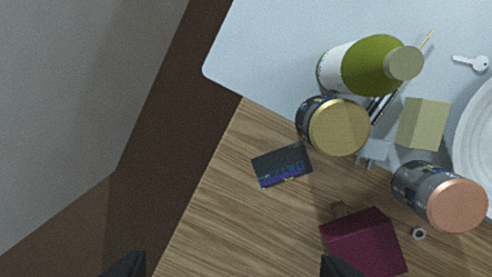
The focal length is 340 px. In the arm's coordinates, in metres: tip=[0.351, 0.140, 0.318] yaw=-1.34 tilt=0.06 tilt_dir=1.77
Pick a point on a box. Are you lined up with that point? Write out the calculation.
Box: pixel (365, 243)
Where the gripper would land: (234, 129)
Error right in the image ≈ 0.195 m
Error up in the image ≈ -0.152 m
Image right, in the arm's axes = (cos(yaw), sin(yaw)) = (cos(-1.34), sin(-1.34)) = (0.229, -0.973)
Image up, in the arm's axes = (-sin(yaw), cos(yaw)) = (0.973, 0.229)
Move = error right × image right + error up × image up = 0.195 × (0.229, -0.973) + (-0.152) × (0.973, 0.229) = (-0.103, -0.225) m
New position = tip + move = (0.351, 0.140) + (-0.103, -0.225) = (0.248, -0.085) m
Distance to move = √((-0.103)² + (-0.225)²) = 0.247 m
Lined up (within 0.02 m)? 0.247 ≥ 0.02, so no
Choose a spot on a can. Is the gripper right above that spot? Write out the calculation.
Can: pixel (333, 125)
Where the gripper would land: (234, 129)
Error right in the image ≈ 0.119 m
Error up in the image ≈ 0.023 m
Image right, in the arm's axes = (cos(yaw), sin(yaw)) = (cos(-1.34), sin(-1.34)) = (0.229, -0.973)
Image up, in the arm's axes = (-sin(yaw), cos(yaw)) = (0.973, 0.229)
Move = error right × image right + error up × image up = 0.119 × (0.229, -0.973) + 0.023 × (0.973, 0.229) = (0.050, -0.111) m
New position = tip + move = (0.351, 0.140) + (0.050, -0.111) = (0.401, 0.029) m
Distance to move = √(0.050² + (-0.111)²) = 0.122 m
Lined up (within 0.02 m)? 0.122 ≥ 0.02, so no
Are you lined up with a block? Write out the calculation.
Block: pixel (339, 209)
Where the gripper would land: (234, 129)
Error right in the image ≈ 0.166 m
Error up in the image ≈ -0.117 m
Image right, in the arm's axes = (cos(yaw), sin(yaw)) = (cos(-1.34), sin(-1.34)) = (0.229, -0.973)
Image up, in the arm's axes = (-sin(yaw), cos(yaw)) = (0.973, 0.229)
Move = error right × image right + error up × image up = 0.166 × (0.229, -0.973) + (-0.117) × (0.973, 0.229) = (-0.076, -0.188) m
New position = tip + move = (0.351, 0.140) + (-0.076, -0.188) = (0.275, -0.048) m
Distance to move = √((-0.076)² + (-0.188)²) = 0.203 m
Lined up (within 0.02 m)? 0.203 ≥ 0.02, so no
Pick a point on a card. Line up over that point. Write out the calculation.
Card: pixel (282, 165)
Where the gripper would land: (234, 129)
Error right in the image ≈ 0.078 m
Error up in the image ≈ -0.054 m
Image right, in the arm's axes = (cos(yaw), sin(yaw)) = (cos(-1.34), sin(-1.34)) = (0.229, -0.973)
Image up, in the arm's axes = (-sin(yaw), cos(yaw)) = (0.973, 0.229)
Move = error right × image right + error up × image up = 0.078 × (0.229, -0.973) + (-0.054) × (0.973, 0.229) = (-0.035, -0.088) m
New position = tip + move = (0.351, 0.140) + (-0.035, -0.088) = (0.316, 0.052) m
Distance to move = √((-0.035)² + (-0.088)²) = 0.095 m
Already lined up (within 0.02 m)? 0.095 ≥ 0.02, so no
